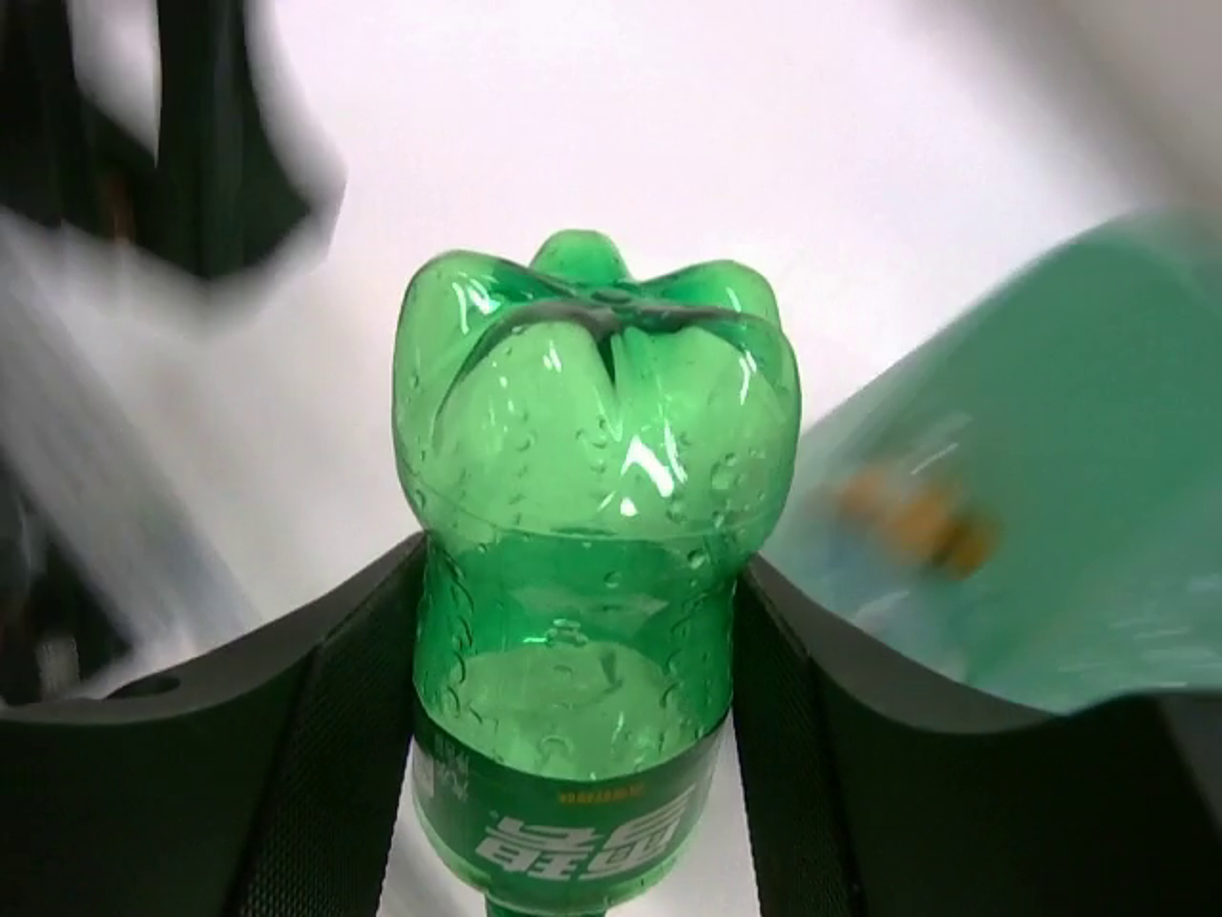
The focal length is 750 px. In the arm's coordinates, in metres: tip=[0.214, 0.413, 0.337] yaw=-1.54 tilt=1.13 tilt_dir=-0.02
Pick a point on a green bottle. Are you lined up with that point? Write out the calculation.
Green bottle: at (596, 421)
Going straight down, the gripper lands at: (580, 553)
Error right in the image ≈ -0.003 m
Error up in the image ≈ 0.009 m
Image right, in the arm's axes = (cos(yaw), sin(yaw)) = (cos(-1.54), sin(-1.54)) = (0.031, -1.000)
Image up, in the arm's axes = (-sin(yaw), cos(yaw)) = (1.000, 0.031)
Move = error right × image right + error up × image up = -0.003 × (0.031, -1.000) + 0.009 × (1.000, 0.031) = (0.009, 0.003) m
Target = tip + move = (0.214, 0.413) + (0.009, 0.003) = (0.223, 0.416) m
Length of the move = √(0.009² + 0.003²) = 0.009 m
Lined up (within 0.02 m)? 0.009 < 0.02, so yes
